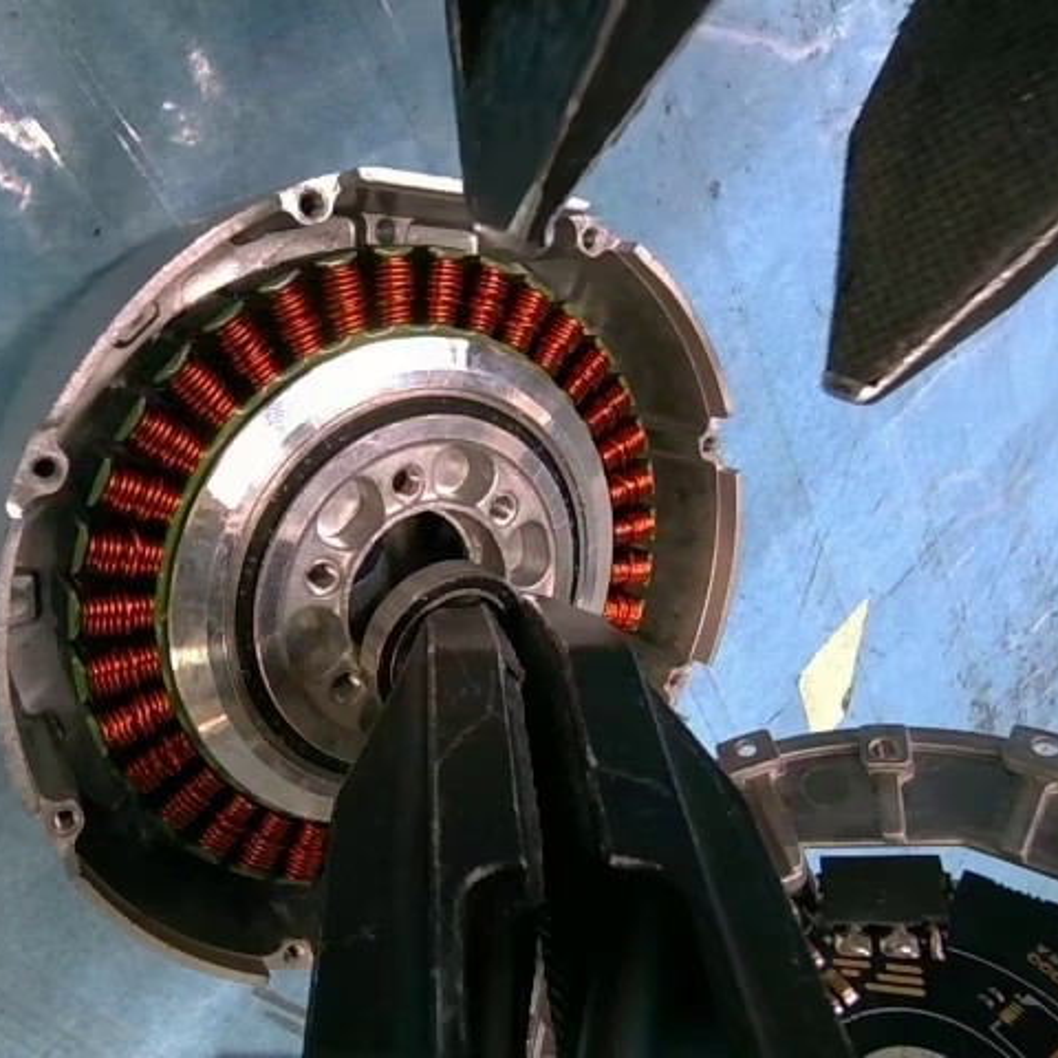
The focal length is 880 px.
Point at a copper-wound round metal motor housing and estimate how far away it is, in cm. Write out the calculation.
Location: (314, 397)
Edge pixels: (6, 760), (667, 278)
Apparent size = sqrt((667 - 6)^2 + (760 - 278)^2) = 818 px
True size ≈ 8.8 cm
Distance from the camera = focal length * true size / apparent size = 880 * 8.8 / 818 = 9.5 cm
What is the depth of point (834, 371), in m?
0.09
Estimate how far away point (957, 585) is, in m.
0.23
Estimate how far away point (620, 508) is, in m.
0.12
